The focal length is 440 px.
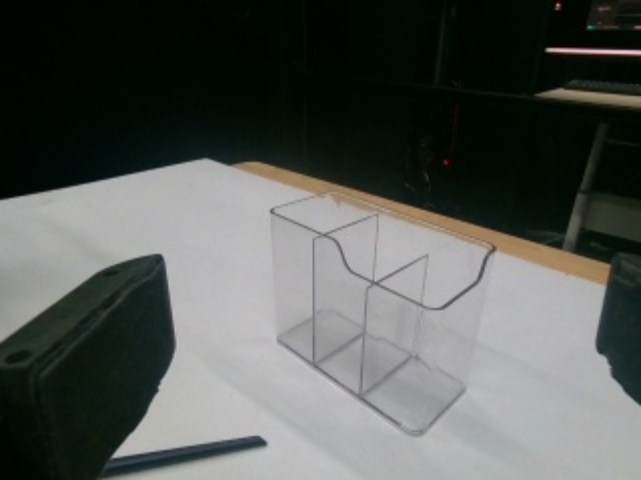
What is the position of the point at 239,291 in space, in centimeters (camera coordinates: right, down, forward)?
(-7.0, 4.4, 38.4)

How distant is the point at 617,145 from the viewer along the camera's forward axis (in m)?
1.581

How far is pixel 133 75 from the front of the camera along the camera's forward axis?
118.9cm

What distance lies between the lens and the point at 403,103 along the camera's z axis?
1.574m

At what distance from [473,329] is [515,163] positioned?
1624 millimetres

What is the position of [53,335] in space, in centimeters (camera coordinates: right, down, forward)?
(-3.6, 1.3, 6.1)

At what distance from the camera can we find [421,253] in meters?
0.274

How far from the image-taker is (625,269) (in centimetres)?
7.5

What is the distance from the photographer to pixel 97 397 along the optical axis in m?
0.067

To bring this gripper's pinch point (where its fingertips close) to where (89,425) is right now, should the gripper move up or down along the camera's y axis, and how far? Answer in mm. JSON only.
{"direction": "down", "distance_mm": 20}

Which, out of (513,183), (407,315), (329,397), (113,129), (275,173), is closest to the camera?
(407,315)

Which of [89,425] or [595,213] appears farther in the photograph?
[595,213]

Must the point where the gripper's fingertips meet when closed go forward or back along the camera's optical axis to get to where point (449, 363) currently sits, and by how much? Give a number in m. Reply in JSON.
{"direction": "forward", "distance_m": 0.124}

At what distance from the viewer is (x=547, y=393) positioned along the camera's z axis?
10.65 inches

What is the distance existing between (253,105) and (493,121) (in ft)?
3.176

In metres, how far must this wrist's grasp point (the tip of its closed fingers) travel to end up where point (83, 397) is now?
0.070

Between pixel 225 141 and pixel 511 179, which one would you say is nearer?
pixel 225 141

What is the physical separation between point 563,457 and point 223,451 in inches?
7.21

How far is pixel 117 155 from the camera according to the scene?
1.207m

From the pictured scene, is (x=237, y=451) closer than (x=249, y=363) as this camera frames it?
Yes

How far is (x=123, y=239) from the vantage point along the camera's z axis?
1.564 feet

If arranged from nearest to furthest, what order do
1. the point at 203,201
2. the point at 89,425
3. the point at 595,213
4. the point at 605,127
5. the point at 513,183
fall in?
the point at 89,425 → the point at 203,201 → the point at 605,127 → the point at 595,213 → the point at 513,183

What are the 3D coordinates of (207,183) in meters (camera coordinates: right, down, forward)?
(-0.168, -0.085, 0.660)

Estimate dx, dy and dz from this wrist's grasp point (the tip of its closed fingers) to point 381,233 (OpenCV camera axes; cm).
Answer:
(2.6, -1.1, 18.0)

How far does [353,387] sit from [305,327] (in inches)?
1.94

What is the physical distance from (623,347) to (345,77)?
148.0 centimetres

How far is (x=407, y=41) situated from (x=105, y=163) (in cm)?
102.2
